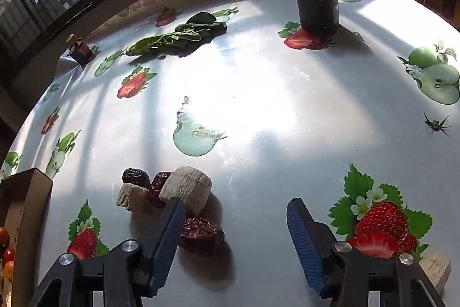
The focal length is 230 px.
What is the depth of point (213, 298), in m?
0.129
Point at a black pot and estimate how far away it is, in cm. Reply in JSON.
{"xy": [319, 14], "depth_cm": 24.5}
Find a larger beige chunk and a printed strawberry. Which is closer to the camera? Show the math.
Larger beige chunk: at (189, 185), depth ≈ 15.5 cm
Printed strawberry: at (384, 216), depth ≈ 12.5 cm
Compare the depths: 12.5 < 15.5
Closer to the camera: printed strawberry
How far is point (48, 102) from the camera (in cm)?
46.5
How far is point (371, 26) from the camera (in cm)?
25.1
